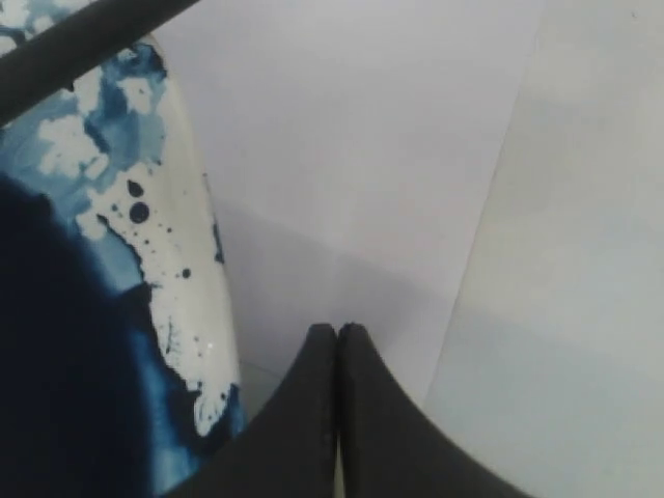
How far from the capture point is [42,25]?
4.73 inches

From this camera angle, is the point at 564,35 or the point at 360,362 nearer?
the point at 360,362

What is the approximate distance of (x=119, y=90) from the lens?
0.397 ft

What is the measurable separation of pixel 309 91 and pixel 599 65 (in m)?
0.101

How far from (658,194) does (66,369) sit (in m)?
0.172

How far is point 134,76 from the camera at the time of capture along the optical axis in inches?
4.69

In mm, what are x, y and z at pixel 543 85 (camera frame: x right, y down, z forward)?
(70, -46, 170)

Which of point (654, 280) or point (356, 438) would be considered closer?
point (356, 438)

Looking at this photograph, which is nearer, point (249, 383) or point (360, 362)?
point (360, 362)

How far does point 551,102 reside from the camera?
6.61 inches

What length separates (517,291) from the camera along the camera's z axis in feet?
0.473

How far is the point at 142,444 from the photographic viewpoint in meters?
0.110

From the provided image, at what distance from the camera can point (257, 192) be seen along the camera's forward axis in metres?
0.143

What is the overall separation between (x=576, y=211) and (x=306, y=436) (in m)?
0.118

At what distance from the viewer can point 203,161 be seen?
0.144m

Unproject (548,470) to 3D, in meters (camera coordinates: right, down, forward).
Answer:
(0.055, 0.061, 0.130)

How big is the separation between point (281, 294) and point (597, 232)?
0.314ft

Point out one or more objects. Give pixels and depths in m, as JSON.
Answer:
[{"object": "paper", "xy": [342, 136], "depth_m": 0.153}]
